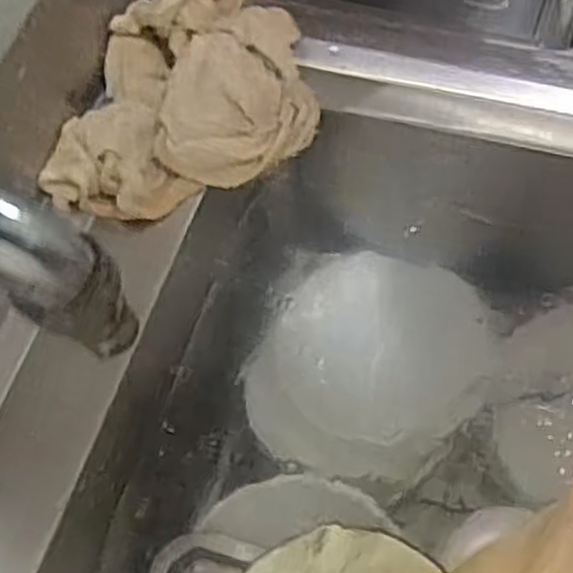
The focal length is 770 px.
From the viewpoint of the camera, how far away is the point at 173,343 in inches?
19.76

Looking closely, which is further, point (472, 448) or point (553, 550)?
point (472, 448)

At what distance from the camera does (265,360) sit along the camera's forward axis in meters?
0.519

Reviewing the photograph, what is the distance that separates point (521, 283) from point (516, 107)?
0.393 ft

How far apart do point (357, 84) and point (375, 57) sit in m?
0.019

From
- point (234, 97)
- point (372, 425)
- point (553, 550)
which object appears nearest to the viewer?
point (553, 550)

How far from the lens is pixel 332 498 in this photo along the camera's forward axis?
1.583 ft

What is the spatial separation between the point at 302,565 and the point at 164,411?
0.425 ft

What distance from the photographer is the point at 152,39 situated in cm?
48.1

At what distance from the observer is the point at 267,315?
521 mm

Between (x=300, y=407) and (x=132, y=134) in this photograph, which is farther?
(x=300, y=407)

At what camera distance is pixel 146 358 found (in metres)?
0.490

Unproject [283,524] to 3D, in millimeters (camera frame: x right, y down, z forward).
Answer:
(-2, 151, 476)

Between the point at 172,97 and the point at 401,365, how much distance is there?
22.4cm

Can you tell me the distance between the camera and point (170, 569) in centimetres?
45.3

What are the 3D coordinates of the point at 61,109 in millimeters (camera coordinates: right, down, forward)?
(-129, -100, 469)

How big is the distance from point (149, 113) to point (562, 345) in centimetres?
30.8

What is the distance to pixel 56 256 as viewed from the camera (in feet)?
0.567

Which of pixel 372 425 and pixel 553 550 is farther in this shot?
pixel 372 425

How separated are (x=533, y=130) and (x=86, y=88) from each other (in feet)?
0.883

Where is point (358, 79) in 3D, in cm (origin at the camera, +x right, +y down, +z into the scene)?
(4.7, -12.9, 49.7)

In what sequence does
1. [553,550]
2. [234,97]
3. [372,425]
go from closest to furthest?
[553,550] → [234,97] → [372,425]

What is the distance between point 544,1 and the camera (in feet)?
1.974
